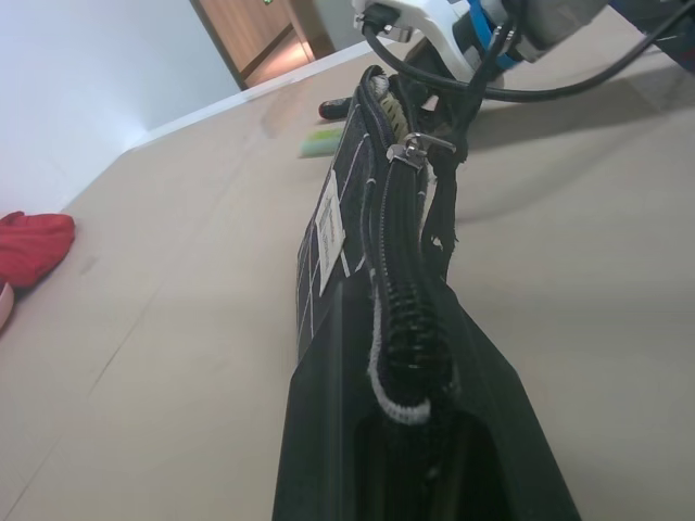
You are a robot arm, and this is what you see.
Question: Camera distance of point 690,269?
Answer: 6.3 inches.

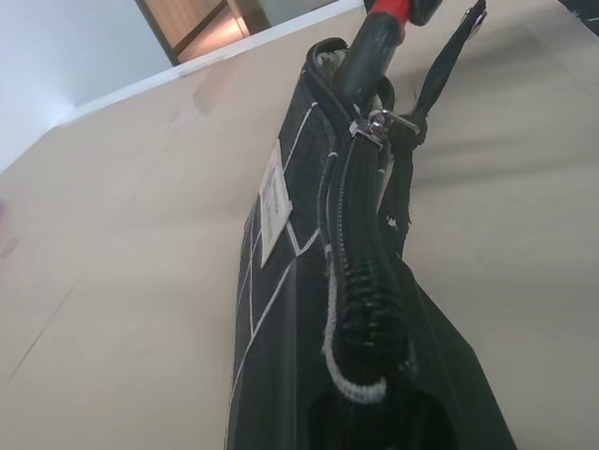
Question: Camera distance of point 312,53?
Answer: 6.0 inches.

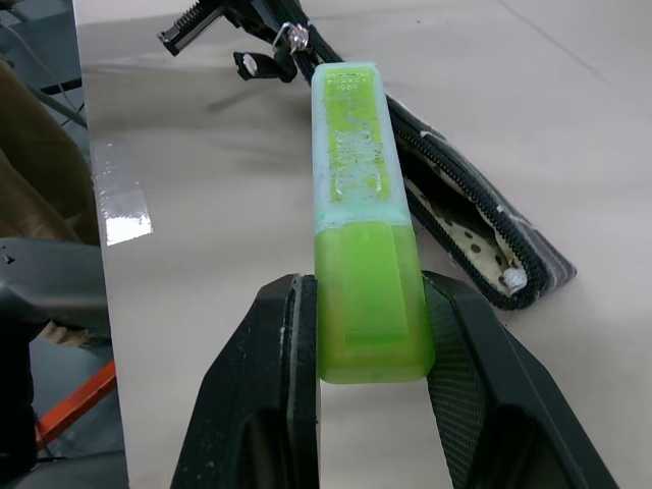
Question: Camera distance of point 165,121?
Answer: 11.7 inches.

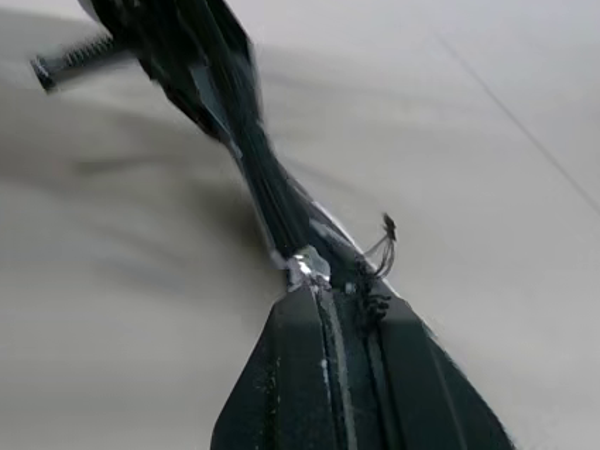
Question: Camera distance of point 274,402?
Answer: 2.5 inches.

